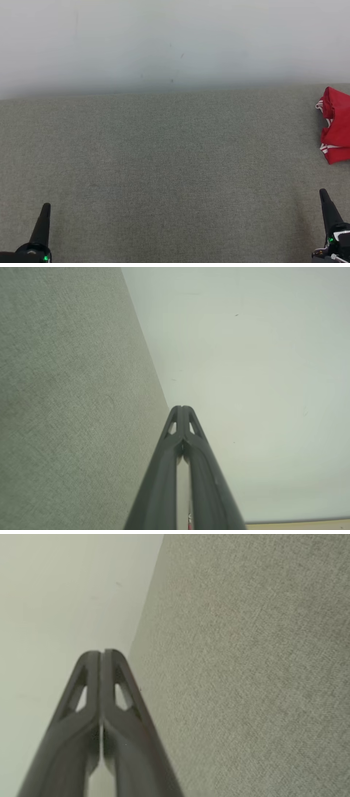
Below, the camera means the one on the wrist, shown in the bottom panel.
For this image, is the camera closer to the surface at (302, 663) or not, when compared with the surface at (197, 776)?
(1) Yes
(2) No
(1)
For this image, determine the depth of the surface at (280, 583).
(1) 5.8 centimetres
(2) 22.5 centimetres
(3) 9.1 centimetres
(4) 14.3 centimetres
(2)
If I'm looking through this camera, how far away is the surface at (321, 564)?
(1) 28.4 centimetres
(2) 19.7 centimetres
(2)
What distance separates the surface at (235, 737) from the surface at (197, 776)?
(1) 5.2 centimetres
(2) 7.8 centimetres
(3) 11.6 centimetres
(4) 3.5 centimetres
(1)
Please tell me the depth of the surface at (190, 563) as seen from the camera.
(1) 120.7 centimetres
(2) 219.6 centimetres
(3) 66.4 centimetres
(4) 36.5 centimetres
(4)
What's the distance from my viewpoint to the surface at (318, 544)?
(1) 13.0 centimetres
(2) 20.1 centimetres
(2)
Give the depth of the surface at (235, 737) relative to the camera.
(1) 24.4 centimetres
(2) 14.7 centimetres
(1)
Estimate the distance that separates the surface at (318, 544) and the surface at (321, 564).
(1) 2.4 centimetres
(2) 1.2 centimetres
(2)
